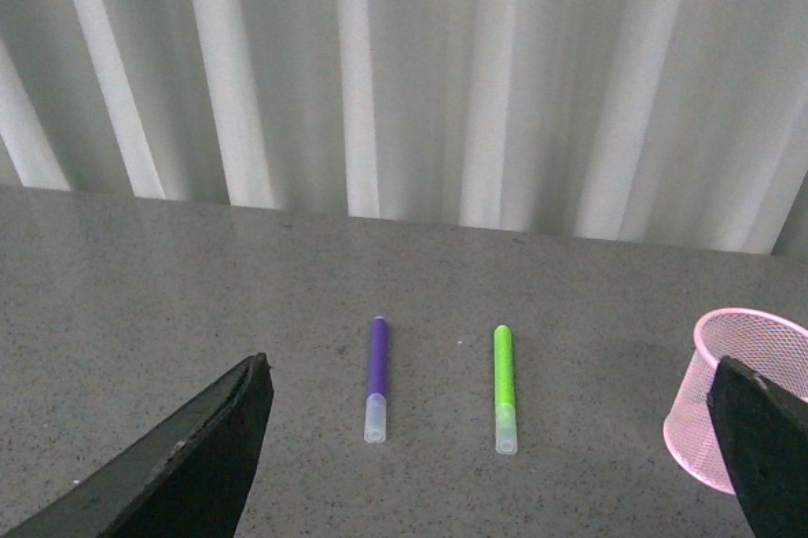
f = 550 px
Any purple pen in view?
Yes

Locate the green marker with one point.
(505, 384)

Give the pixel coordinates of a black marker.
Not in view

